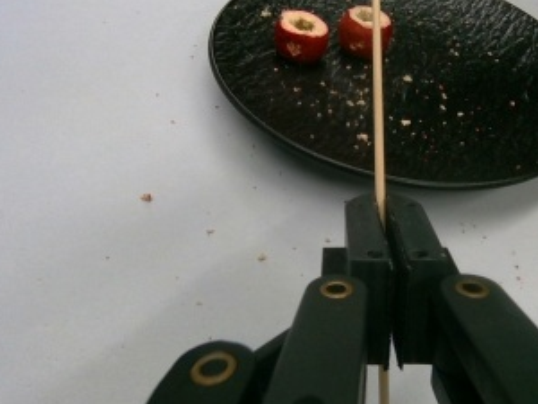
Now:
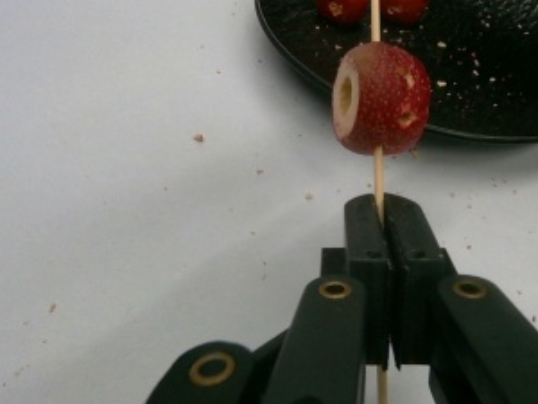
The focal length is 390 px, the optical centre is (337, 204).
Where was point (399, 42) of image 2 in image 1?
[362, 78]
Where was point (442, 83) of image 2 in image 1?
[406, 122]
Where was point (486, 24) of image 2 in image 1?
[455, 53]
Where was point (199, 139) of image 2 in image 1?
[147, 198]
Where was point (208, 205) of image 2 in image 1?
[152, 274]
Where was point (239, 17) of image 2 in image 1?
[198, 59]
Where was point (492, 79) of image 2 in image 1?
[460, 114]
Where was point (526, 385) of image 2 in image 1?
on the gripper
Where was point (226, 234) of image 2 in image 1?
[169, 306]
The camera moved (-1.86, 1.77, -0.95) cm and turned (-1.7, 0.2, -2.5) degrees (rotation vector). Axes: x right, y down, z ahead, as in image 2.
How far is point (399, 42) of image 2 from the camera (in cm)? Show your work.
Same point in image 1: (362, 78)
Lens distortion: small
With the camera's turn undone = (362, 78) rotated by (1.7, -0.2, 2.5) degrees = (367, 66)
Disparity in x = 367 - 399 = -32 px
Pixels from centre = 367 - 337 = 30 px
Depth = (focal length * move right - pixels from centre * move ahead) / disparity = (390 * (-1.86) - 30 * (-0.95)) / (-32) = (-725.4 - (-28.5)) / (-32) = -696.9 / (-32) = 21.8 cm
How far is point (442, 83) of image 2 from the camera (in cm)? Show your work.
Same point in image 1: (406, 122)
Lens distortion: small
With the camera's turn undone = (406, 122) rotated by (1.7, -0.2, 2.5) degrees = (409, 113)
Disparity in x = 409 - 442 = -33 px
Pixels from centre = 409 - 337 = 72 px
Depth = (focal length * move right - pixels from centre * move ahead) / disparity = (390 * (-1.86) - 72 * (-0.95)) / (-33) = (-725.4 - (-68.4)) / (-33) = -657 / (-33) = 19.9 cm
